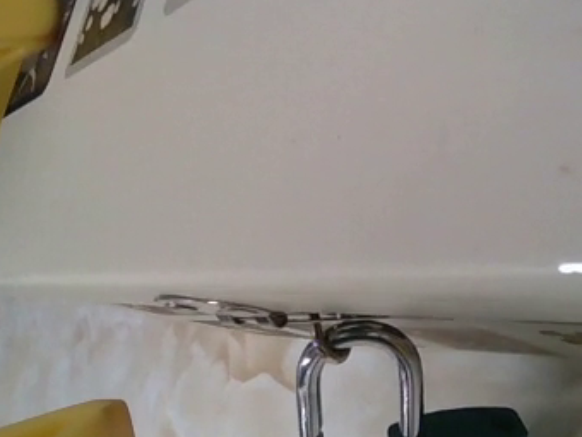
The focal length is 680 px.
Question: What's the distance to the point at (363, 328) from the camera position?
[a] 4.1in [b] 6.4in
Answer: [a]

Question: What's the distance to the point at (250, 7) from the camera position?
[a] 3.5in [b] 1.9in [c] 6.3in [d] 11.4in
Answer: [a]

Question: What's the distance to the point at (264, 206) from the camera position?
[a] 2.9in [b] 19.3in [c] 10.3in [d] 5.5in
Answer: [a]

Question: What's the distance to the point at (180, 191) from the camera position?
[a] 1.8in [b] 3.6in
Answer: [b]

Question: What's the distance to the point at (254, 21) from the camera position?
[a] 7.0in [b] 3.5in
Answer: [b]

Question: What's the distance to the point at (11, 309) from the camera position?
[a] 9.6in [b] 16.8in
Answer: [b]

